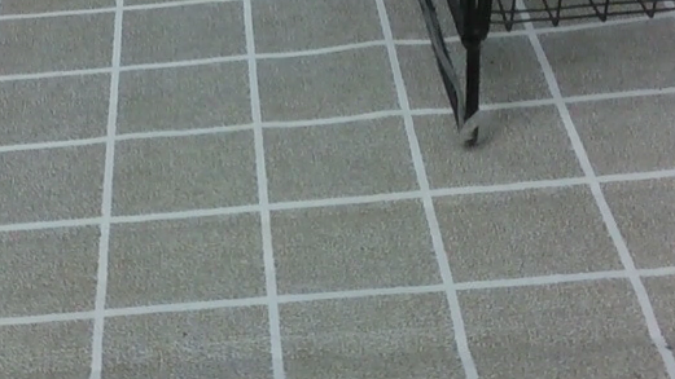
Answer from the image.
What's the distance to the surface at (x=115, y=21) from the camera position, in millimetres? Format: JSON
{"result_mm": 450}
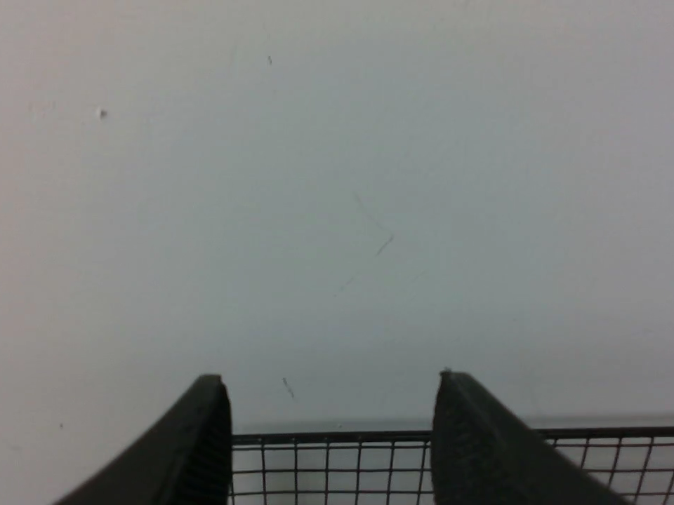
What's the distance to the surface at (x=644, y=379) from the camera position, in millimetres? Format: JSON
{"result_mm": 277}
